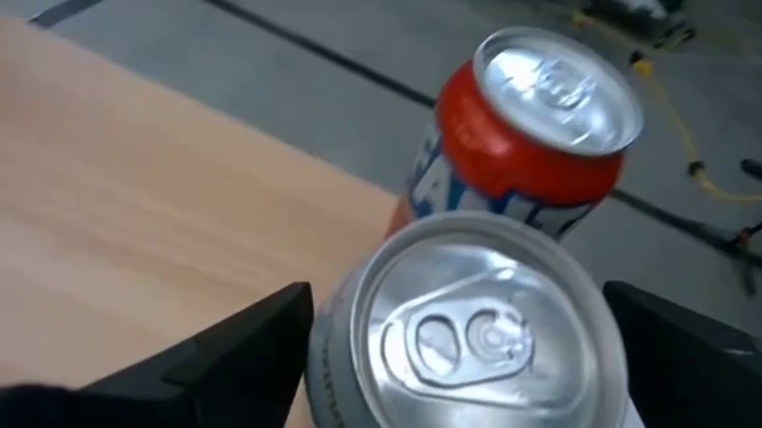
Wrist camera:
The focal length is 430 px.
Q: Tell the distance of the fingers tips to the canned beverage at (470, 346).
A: roughly 1.2 inches
